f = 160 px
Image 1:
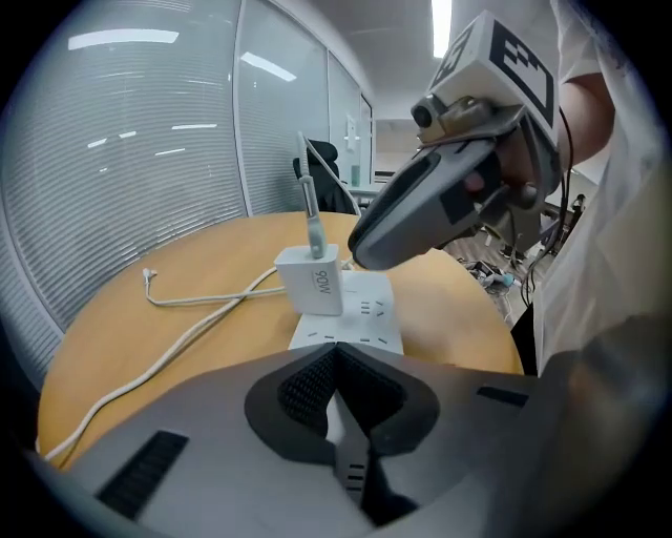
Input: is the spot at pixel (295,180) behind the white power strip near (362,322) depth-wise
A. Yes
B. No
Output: A.
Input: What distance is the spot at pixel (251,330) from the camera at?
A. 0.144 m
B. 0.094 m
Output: A.
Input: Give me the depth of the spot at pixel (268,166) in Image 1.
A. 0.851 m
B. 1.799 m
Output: A.
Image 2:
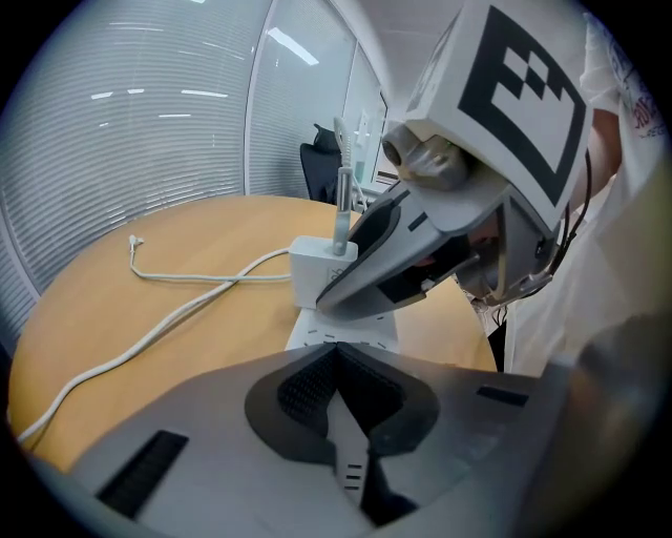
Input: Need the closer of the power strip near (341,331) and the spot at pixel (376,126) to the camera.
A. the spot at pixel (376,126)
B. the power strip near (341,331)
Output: B.
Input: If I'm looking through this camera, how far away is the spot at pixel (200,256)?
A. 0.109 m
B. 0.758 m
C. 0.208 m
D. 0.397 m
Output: C.
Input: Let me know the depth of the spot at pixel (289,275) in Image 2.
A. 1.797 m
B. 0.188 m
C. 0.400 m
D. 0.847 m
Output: B.
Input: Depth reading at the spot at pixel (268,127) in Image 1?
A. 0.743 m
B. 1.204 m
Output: A.
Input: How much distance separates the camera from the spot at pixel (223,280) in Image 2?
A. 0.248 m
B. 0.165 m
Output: B.
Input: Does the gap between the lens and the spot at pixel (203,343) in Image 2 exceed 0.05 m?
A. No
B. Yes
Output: B.
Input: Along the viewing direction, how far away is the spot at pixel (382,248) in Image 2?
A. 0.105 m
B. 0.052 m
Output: A.
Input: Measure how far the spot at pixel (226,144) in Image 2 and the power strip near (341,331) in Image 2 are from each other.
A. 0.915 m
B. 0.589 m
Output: A.
